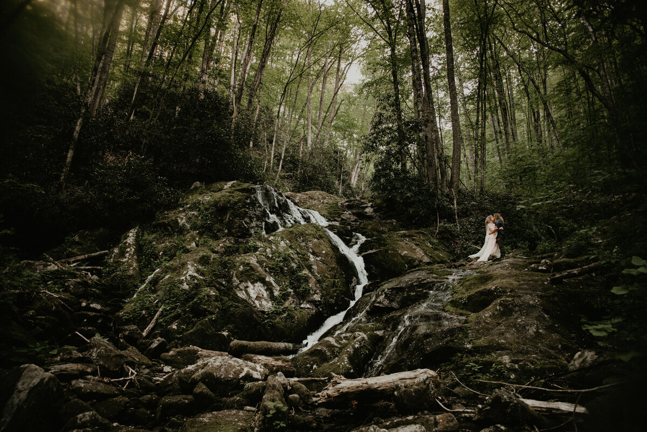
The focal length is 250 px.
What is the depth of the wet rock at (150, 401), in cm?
383.2
